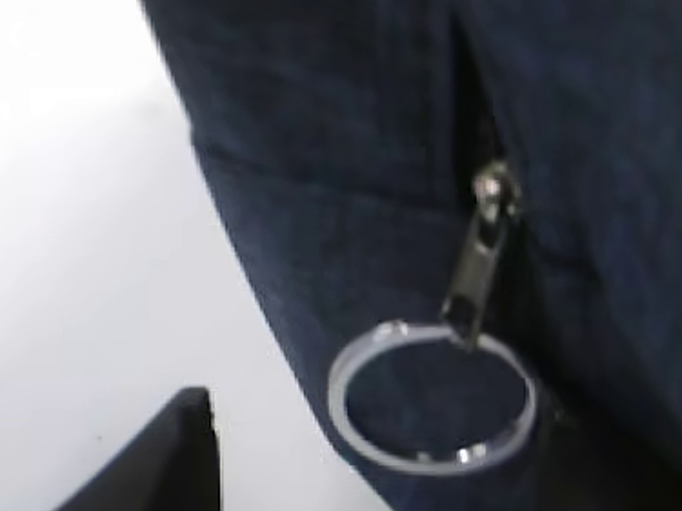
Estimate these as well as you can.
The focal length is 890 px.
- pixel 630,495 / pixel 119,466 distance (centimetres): 5.4
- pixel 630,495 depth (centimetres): 8.8
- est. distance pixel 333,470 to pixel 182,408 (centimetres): 8.5
